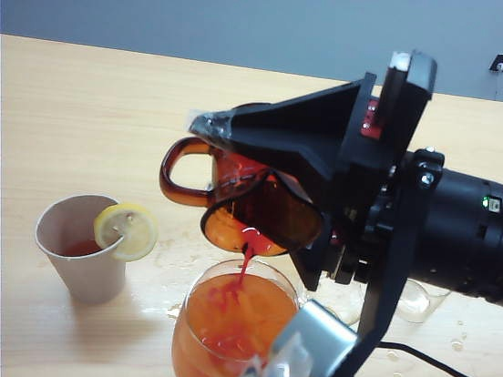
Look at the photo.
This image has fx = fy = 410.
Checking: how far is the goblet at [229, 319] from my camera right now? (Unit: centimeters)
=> About 23.8 centimeters.
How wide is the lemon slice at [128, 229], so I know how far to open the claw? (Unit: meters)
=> It measures about 0.054 meters.
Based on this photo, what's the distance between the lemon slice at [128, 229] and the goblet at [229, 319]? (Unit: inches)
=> They're about 7.0 inches apart.
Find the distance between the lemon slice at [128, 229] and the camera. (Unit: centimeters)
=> Approximately 36.8 centimeters.
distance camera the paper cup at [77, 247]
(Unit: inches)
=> It's 16.3 inches away.
